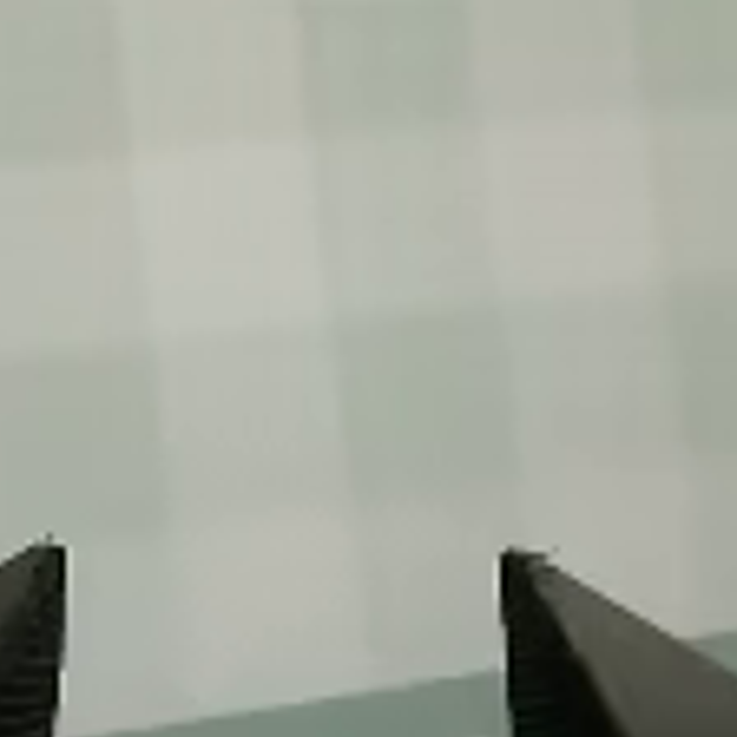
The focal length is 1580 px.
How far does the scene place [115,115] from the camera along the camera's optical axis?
333mm

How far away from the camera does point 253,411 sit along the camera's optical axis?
1.114 ft

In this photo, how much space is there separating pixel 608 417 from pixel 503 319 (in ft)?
0.109

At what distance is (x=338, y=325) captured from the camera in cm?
34.5

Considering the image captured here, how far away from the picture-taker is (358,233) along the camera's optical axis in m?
0.346

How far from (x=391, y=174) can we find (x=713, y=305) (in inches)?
3.21

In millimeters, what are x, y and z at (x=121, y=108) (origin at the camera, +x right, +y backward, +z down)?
(-52, -334, -55)

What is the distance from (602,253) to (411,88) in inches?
2.25

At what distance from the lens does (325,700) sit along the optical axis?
34.1 cm

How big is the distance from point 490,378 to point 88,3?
0.391 ft

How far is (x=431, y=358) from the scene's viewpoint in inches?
13.76

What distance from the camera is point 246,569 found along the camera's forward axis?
0.338 meters

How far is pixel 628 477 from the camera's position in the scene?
360mm

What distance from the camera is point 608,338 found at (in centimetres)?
36.0

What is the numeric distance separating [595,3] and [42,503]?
0.166 m

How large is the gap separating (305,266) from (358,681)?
91 mm

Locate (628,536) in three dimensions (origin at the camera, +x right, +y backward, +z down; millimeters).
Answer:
(59, -359, 38)

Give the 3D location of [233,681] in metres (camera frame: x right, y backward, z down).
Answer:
(-0.029, -0.336, 0.067)
